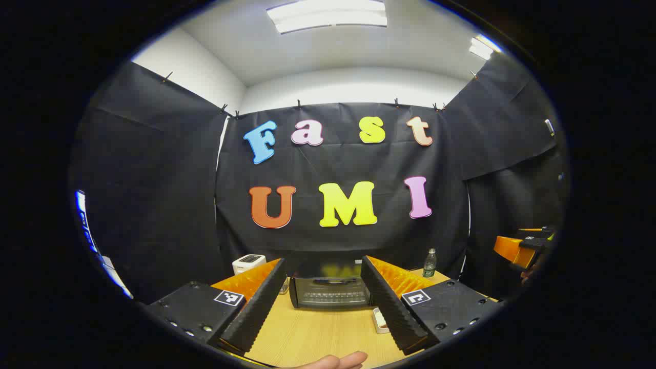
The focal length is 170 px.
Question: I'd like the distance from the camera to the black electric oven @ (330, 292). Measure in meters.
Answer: Roughly 0.434 m from the viewpoint.

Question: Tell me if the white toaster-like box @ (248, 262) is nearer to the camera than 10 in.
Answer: No.

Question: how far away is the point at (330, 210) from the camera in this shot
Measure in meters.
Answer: Estimated at 0.910 m.

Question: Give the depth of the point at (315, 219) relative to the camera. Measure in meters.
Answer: It's roughly 0.901 m from the lens.

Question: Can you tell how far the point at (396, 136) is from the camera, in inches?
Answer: The camera is 38.6 in from the point at (396, 136).

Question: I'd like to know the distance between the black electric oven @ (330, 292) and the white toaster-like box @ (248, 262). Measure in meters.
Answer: Around 0.402 m, point to point.

